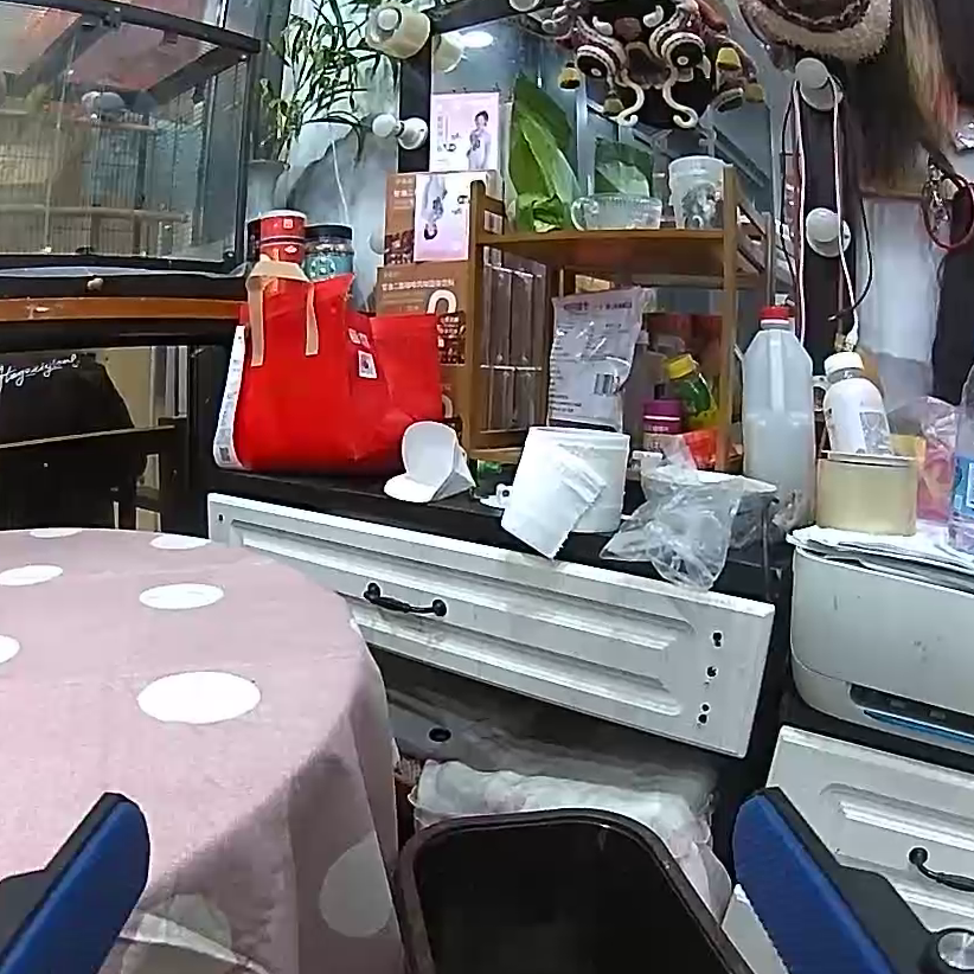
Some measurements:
Suppose a gap were cut just big enough for the tissue roll to drop through. Could the red bag at column 325, row 386 be dropped through it?

no

Answer true or false: the tissue roll would be the longer one if set beside the red bag at column 325, row 386.

false

